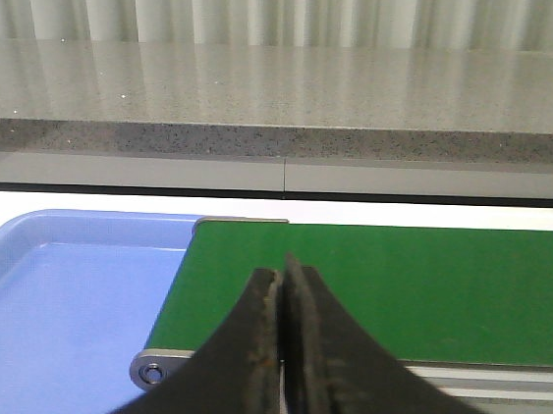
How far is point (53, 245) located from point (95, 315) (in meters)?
0.132

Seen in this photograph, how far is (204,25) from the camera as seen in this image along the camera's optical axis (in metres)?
1.024

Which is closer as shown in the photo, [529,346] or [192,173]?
[529,346]

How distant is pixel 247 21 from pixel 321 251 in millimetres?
790

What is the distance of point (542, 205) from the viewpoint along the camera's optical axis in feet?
1.938

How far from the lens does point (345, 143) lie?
0.561m

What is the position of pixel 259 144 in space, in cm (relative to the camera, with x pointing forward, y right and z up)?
(57.0, -2.0, 7.4)

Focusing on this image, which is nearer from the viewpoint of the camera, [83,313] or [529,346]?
[529,346]

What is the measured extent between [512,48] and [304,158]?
68.1 cm

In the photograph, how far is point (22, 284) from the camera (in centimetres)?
43.8

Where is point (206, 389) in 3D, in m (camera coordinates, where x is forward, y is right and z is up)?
(0.065, -0.009, -0.024)

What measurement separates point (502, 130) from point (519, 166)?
0.159ft

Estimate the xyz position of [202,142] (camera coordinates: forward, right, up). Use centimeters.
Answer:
(57.4, -8.8, 7.7)

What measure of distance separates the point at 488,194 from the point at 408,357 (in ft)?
1.266

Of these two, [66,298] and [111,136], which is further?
[111,136]

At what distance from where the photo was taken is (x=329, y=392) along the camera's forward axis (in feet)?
0.218

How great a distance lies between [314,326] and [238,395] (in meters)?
0.024

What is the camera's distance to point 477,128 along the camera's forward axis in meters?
0.551

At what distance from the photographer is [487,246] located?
0.371 meters

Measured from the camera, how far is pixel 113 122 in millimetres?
569

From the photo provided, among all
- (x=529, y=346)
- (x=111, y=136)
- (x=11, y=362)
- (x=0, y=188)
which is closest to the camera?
(x=529, y=346)

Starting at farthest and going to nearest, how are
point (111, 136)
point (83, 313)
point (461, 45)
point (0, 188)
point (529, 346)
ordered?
point (461, 45), point (0, 188), point (111, 136), point (83, 313), point (529, 346)

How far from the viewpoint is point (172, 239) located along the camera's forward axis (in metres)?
0.488
